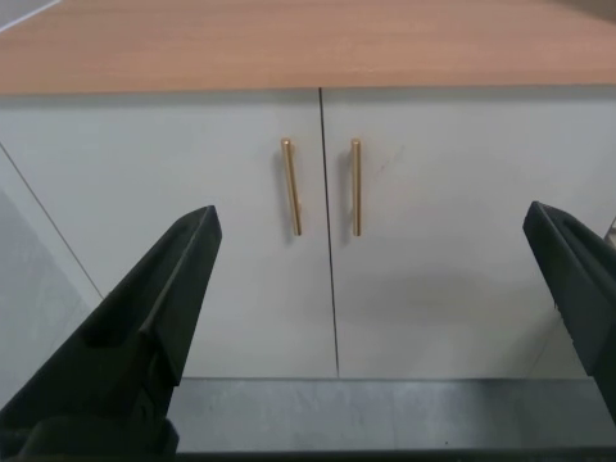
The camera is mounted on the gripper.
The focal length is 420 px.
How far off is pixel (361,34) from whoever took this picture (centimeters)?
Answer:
54.6 cm
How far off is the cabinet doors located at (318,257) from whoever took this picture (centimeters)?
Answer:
67.3 cm
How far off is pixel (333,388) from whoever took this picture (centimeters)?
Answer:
105.6 cm
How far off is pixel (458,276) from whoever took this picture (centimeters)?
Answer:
68.5 cm
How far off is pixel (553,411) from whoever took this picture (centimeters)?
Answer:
95.0 cm
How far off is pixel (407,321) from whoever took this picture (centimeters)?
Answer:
78.4 cm
